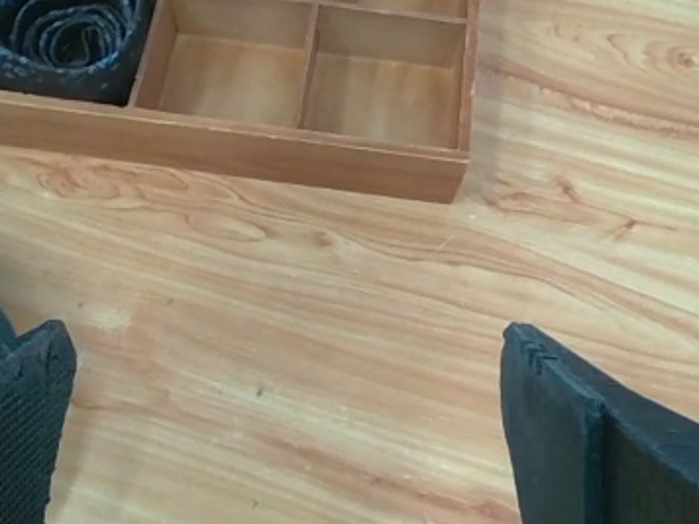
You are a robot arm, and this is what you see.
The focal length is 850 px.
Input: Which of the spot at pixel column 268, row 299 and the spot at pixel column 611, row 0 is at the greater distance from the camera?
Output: The spot at pixel column 611, row 0.
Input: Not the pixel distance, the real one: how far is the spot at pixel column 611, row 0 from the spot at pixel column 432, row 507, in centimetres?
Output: Roughly 33.4 centimetres.
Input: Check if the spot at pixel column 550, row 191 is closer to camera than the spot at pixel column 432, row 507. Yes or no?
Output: No.
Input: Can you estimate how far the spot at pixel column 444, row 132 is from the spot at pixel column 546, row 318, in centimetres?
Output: Roughly 11.9 centimetres.
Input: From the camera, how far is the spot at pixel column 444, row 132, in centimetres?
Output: Roughly 48.0 centimetres.
